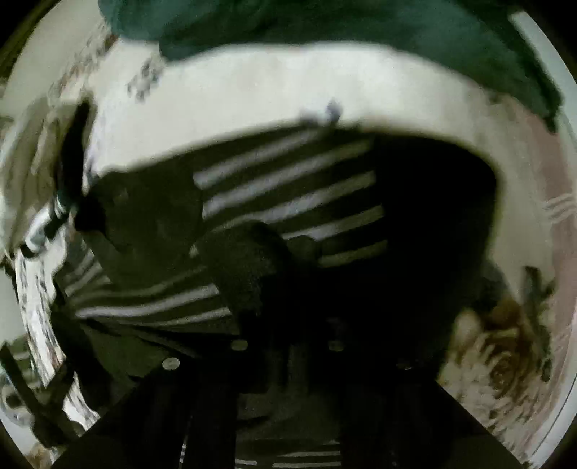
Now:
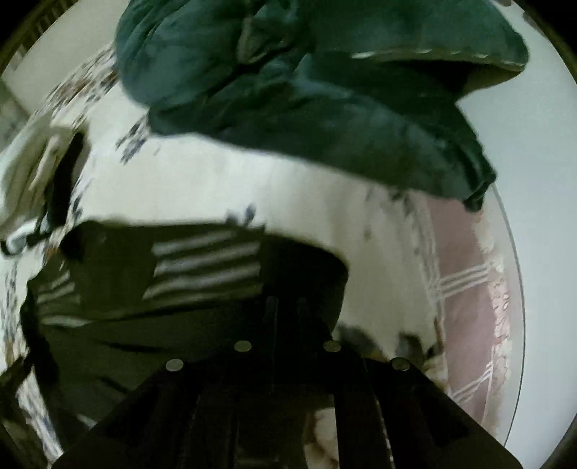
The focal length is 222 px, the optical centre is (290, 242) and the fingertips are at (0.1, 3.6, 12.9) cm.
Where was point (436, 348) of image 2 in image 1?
[552, 285]
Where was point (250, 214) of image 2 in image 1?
[336, 109]
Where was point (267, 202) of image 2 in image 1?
[356, 94]
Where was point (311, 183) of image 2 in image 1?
[406, 75]
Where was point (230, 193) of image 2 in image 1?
[299, 92]
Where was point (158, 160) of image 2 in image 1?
[185, 84]
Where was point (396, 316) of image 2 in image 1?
[522, 244]
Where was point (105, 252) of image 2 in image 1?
[129, 208]
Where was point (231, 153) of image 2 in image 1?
[285, 52]
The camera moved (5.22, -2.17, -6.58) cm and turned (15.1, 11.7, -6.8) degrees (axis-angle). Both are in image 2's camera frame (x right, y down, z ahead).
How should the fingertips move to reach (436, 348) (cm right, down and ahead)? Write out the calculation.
Same point in image 1: (552, 285)
Lens distortion: too large to triangulate
Depth by eye ≈ 18.7 cm
Right of the camera ≈ 16.5 cm
Down from the camera ≈ 12.0 cm
Offset = (right, down, depth) - fingertips = (16.5, 12.0, 18.7) - (0.1, 3.6, 12.9) = (16.4, 8.4, 5.8) cm
Between the fingers? no
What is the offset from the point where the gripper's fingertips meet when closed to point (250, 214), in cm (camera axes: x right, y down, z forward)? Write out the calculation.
Same point in image 1: (336, 109)
Lens distortion: too large to triangulate
Depth by eye ≈ 22.7 cm
Right of the camera = (x - centre x) * depth / focal length = (250 - 290) * 22.7 / 222 = -4.1 cm
Down from the camera = (y - centre y) * depth / focal length = (214 - 242) * 22.7 / 222 = -2.9 cm
Offset = (right, down, depth) - fingertips = (-4.1, -2.9, 22.7) - (0.1, 3.6, 12.9) = (-4.2, -6.5, 9.8) cm
Between the fingers? no
